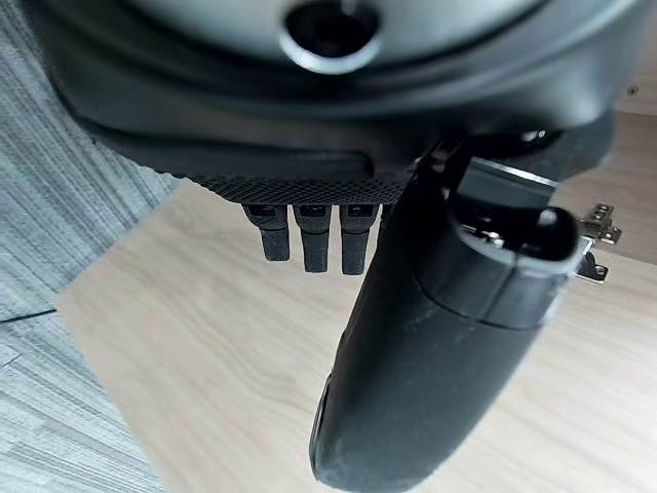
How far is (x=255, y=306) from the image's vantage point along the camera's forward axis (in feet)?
1.135

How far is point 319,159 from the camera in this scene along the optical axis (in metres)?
0.062

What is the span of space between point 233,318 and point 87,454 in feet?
2.926

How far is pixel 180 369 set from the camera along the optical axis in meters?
0.330

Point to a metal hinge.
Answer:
(594,241)

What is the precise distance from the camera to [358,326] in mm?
62

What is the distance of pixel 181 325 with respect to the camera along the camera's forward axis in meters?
0.362

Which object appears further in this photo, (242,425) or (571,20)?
(242,425)

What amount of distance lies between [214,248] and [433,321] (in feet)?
1.360

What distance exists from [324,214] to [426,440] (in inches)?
4.19

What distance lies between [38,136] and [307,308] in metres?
0.573

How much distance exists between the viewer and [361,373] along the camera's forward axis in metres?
0.060

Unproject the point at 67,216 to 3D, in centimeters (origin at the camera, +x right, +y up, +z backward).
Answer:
(-49.6, 7.8, -55.7)

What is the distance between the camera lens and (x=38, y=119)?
509 millimetres

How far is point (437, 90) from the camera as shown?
0.152ft

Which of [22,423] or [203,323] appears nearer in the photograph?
[203,323]

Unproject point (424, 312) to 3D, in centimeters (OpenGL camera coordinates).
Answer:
(1.3, -0.9, -5.0)

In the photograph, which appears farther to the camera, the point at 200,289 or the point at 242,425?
the point at 200,289
